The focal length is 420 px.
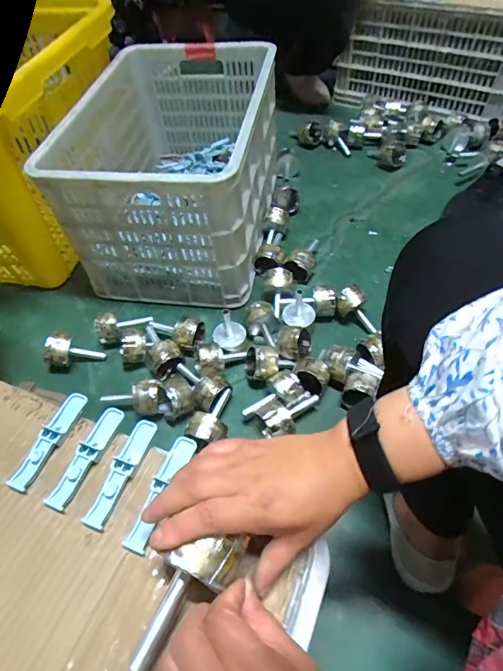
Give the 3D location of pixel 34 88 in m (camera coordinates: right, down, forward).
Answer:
(-0.362, -0.413, 0.701)

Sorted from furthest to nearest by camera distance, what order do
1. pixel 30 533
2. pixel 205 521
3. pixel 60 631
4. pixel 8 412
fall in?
pixel 8 412, pixel 30 533, pixel 60 631, pixel 205 521

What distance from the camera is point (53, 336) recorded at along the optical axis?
0.782 m

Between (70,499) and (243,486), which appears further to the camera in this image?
(70,499)

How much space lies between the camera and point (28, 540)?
13.86 inches

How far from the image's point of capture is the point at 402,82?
1257 mm

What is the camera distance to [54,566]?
0.341m

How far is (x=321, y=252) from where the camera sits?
3.188 feet

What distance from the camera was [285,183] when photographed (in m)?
1.083

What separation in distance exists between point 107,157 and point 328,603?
95.4 centimetres

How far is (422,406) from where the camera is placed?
29.0 cm

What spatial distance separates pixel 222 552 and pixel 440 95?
4.566 ft

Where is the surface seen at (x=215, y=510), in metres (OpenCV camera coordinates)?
(-0.024, 0.116, 0.279)

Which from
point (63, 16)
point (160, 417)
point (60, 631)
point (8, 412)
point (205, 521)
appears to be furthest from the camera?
point (63, 16)

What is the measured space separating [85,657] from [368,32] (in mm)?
1518

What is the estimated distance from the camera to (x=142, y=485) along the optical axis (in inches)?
14.77

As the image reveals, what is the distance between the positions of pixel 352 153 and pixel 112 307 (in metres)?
0.806

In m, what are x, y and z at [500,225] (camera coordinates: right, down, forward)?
(0.603, -0.266, 1.015)

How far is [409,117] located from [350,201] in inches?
16.16

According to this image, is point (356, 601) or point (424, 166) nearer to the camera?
point (356, 601)

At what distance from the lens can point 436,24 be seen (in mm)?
1114

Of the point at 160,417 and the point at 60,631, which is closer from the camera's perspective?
the point at 60,631

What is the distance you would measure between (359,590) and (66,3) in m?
1.350
